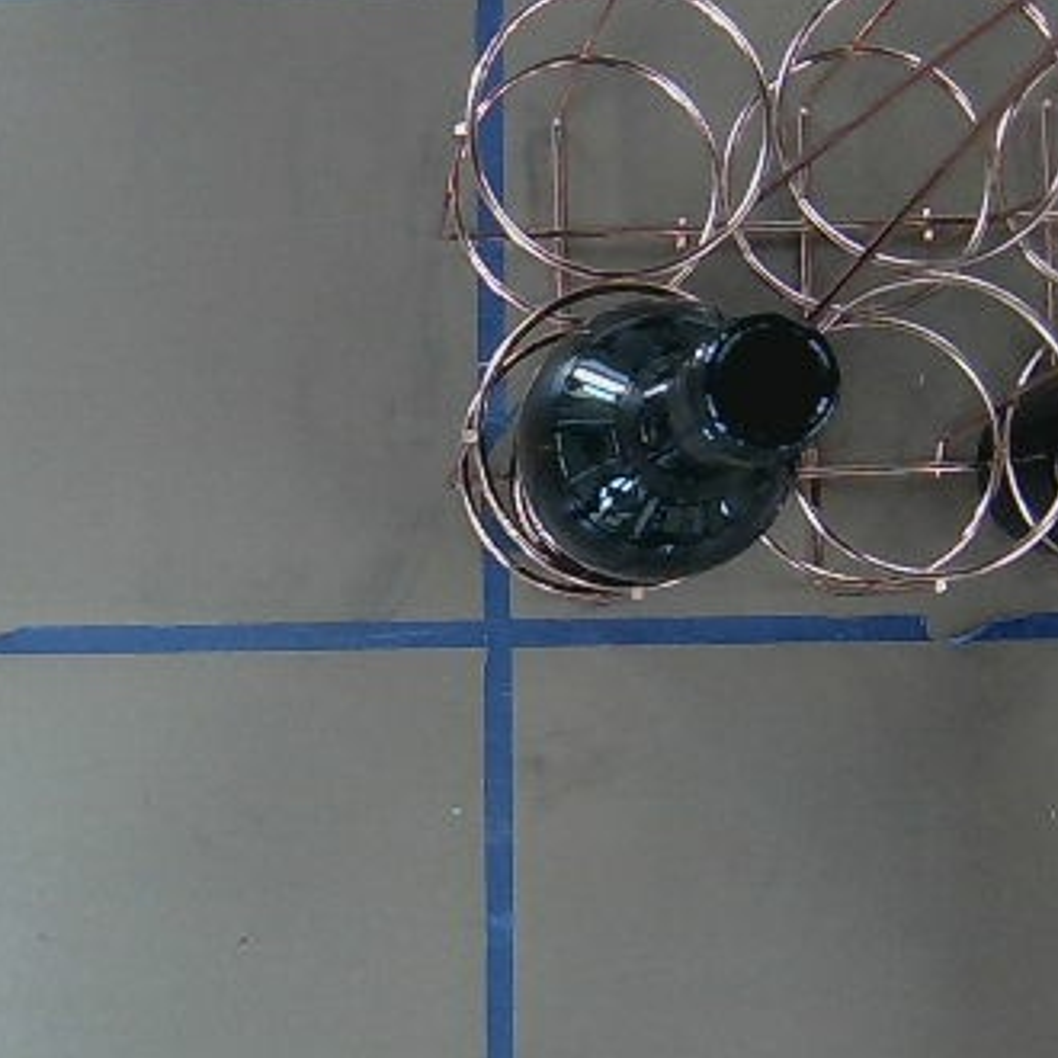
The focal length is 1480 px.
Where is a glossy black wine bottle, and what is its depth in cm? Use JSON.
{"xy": [671, 411], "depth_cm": 30.2}
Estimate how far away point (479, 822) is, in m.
0.534
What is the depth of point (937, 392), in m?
0.530
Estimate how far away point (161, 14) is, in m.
0.534
